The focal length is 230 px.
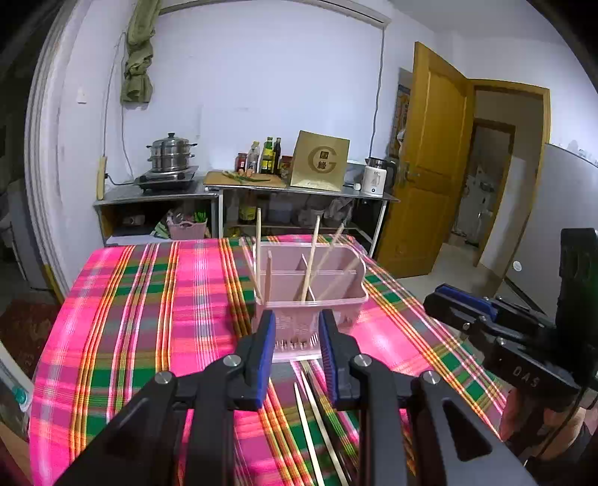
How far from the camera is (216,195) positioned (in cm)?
105.6

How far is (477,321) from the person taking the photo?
11.2cm

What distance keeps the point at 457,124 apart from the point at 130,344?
7.128ft

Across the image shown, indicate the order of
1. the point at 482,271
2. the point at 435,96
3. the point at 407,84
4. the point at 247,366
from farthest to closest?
the point at 482,271 → the point at 407,84 → the point at 435,96 → the point at 247,366

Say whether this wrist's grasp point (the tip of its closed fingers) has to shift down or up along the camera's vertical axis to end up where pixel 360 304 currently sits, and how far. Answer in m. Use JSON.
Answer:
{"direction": "down", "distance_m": 0.026}

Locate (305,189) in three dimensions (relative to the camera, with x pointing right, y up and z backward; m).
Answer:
(0.055, 0.359, -1.187)

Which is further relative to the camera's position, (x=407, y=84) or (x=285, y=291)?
(x=407, y=84)

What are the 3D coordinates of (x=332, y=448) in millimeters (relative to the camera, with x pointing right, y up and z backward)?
(42, -220, -194)

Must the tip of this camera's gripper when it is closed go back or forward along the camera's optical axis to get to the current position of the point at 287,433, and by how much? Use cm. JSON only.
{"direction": "forward", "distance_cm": 7.9}

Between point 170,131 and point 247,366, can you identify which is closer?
point 247,366

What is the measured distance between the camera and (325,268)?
1.157 feet

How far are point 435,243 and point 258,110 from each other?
1824 mm

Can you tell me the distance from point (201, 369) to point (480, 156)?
13.571ft

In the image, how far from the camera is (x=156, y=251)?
1.655ft

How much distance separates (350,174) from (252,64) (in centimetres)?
103.0

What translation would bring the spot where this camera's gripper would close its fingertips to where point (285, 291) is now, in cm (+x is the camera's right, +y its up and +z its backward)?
(-1.3, -1.1, -17.0)

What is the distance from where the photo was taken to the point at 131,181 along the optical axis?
1.183 metres

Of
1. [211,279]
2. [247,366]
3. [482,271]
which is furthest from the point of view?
[482,271]

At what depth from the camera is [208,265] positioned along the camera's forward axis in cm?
48.8

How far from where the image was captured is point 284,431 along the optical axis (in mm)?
211

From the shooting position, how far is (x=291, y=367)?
0.974 feet

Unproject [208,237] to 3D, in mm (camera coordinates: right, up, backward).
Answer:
(-468, 106, -1172)

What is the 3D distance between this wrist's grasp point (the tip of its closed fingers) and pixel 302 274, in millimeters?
167

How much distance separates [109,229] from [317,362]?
4.422ft

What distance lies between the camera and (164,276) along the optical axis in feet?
1.403

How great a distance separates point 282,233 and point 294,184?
48.7 cm

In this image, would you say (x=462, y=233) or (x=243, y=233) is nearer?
(x=243, y=233)
